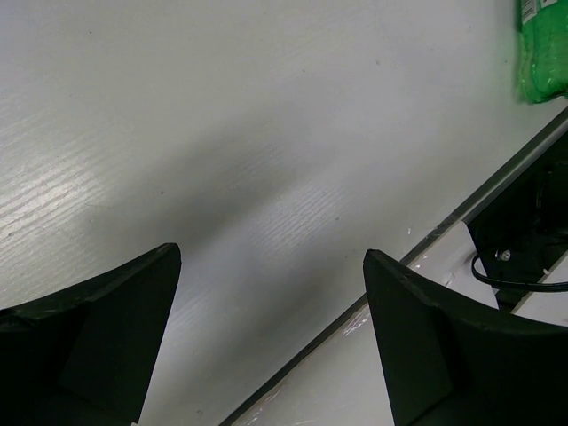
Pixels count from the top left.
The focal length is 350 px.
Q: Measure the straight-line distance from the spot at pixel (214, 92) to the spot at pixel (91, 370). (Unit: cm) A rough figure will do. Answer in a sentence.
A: The spot at pixel (214, 92) and the spot at pixel (91, 370) sit about 16 centimetres from each other.
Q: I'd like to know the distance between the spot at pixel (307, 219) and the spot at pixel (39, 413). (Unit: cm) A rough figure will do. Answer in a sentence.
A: Taking depth into account, the spot at pixel (307, 219) and the spot at pixel (39, 413) are 18 centimetres apart.
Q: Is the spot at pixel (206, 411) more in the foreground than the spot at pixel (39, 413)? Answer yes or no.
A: no
